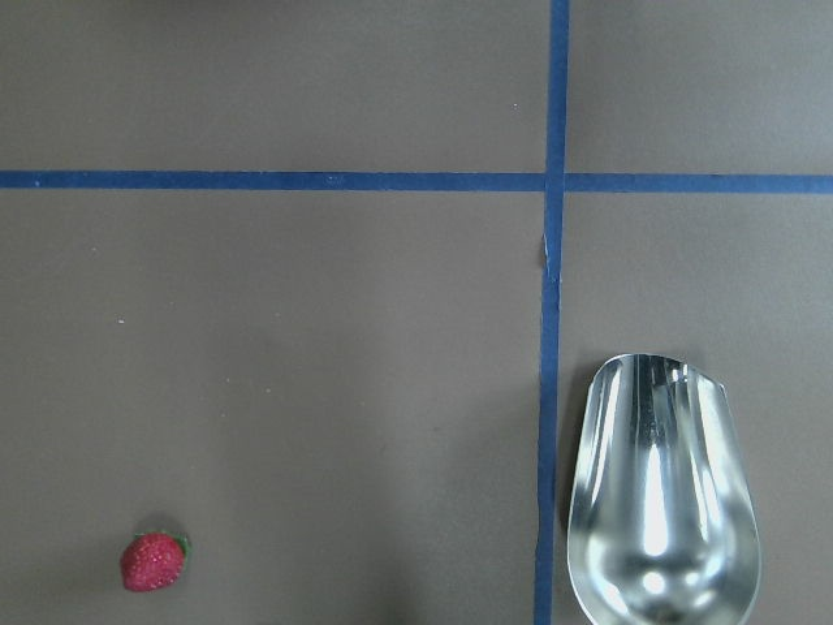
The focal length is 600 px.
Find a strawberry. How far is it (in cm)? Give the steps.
Pixel: (154, 561)
Edges: (154, 530), (154, 590)
Span in the image = 590 − 530 = 60 px
True span ≈ 3.1 cm
Distance = focal length × true span / span in the image = 600 × 3.1 / 60 = 31.0 cm
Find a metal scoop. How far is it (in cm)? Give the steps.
Pixel: (657, 500)
Edges: (572, 489), (749, 489)
Span in the image = 749 − 572 = 177 px
True span ≈ 9.6 cm
Distance = focal length × true span / span in the image = 600 × 9.6 / 177 = 32.5 cm
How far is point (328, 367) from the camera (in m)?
0.34
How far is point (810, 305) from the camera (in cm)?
33.0
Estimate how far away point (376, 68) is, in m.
0.33
